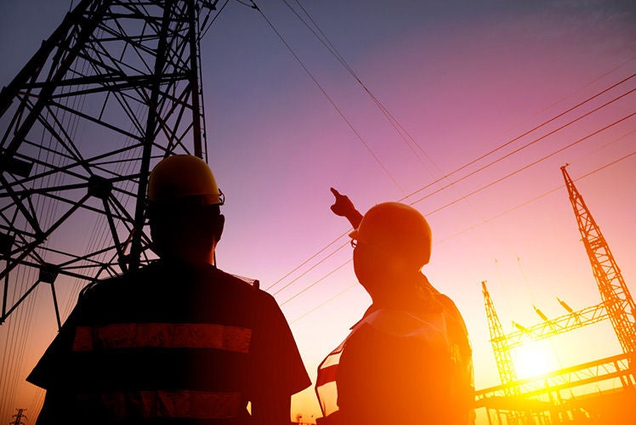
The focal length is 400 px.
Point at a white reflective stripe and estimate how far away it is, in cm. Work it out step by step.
Location: (161, 337)
Opposite edges: (75, 337), (250, 337)
Apparent size = 250 - 75 = 175 px
Actual size: about 41.1 cm
Depth = focal length * actual size / apparent size = 400 * 41.1 / 175 = 93.9 cm
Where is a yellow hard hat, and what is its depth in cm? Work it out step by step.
Location: (396, 231)
Opposite edges: (362, 219), (431, 243)
Apparent size = sqrt((431 - 362)^2 + (243 - 219)^2) = 73 px
Actual size: about 25.3 cm
Depth = focal length * actual size / apparent size = 400 * 25.3 / 73 = 138.6 cm
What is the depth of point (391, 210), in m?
1.421
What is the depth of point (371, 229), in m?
1.405
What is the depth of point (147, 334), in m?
0.934
